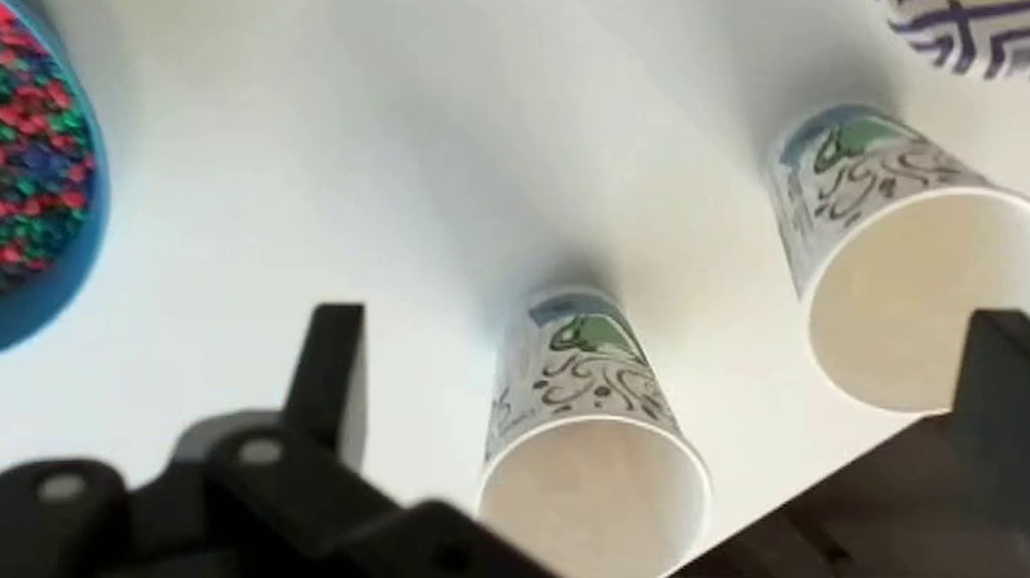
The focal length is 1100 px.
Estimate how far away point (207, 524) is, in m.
0.11
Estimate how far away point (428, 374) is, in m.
0.51
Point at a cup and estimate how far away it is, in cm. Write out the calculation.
Position in the image: (593, 493)
Edges: (480, 500), (666, 400)
Span in pixels = √((666 - 480)² + (500 - 400)²) = 211 px
Real span ≈ 7.9 cm
Depth = focal length × real span / span in pixels = 1100 × 7.9 / 211 = 41.2 cm
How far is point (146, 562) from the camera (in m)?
0.11
